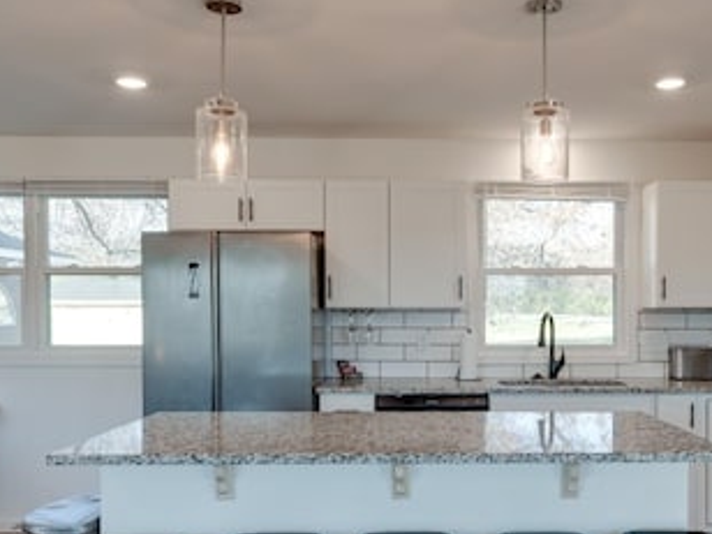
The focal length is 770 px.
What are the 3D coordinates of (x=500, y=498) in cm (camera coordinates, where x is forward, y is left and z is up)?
(234, -46, -73)

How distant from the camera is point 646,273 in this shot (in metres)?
4.47

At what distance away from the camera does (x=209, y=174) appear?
2.68m

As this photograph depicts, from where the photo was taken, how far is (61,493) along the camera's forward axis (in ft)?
15.6

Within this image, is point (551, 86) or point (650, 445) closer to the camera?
point (650, 445)

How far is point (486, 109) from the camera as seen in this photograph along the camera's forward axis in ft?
13.2

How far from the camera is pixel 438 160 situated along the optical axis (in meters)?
4.70

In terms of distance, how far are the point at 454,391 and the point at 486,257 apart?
3.41 ft

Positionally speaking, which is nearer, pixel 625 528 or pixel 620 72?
pixel 625 528

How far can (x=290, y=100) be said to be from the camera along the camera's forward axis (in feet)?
13.1

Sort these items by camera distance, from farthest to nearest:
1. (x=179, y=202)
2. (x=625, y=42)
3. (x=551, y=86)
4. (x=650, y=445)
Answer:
(x=179, y=202)
(x=551, y=86)
(x=625, y=42)
(x=650, y=445)

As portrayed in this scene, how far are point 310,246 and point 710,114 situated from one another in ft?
7.35

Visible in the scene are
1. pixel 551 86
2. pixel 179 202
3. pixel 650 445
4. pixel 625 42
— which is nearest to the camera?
pixel 650 445

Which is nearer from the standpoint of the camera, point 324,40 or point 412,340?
point 324,40

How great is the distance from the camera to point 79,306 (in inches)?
195

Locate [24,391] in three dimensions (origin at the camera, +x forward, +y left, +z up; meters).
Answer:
(4.86, 1.96, -0.77)

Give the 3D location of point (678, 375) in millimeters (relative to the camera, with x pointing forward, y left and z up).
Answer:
(4370, -1945, -650)

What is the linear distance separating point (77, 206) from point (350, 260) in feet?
5.75

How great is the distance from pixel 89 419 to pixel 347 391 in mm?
1754

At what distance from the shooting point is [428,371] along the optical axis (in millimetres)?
4654

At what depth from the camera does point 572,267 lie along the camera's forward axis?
4.66 m

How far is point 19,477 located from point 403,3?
3.71 meters

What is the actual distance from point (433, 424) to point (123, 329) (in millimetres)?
2812
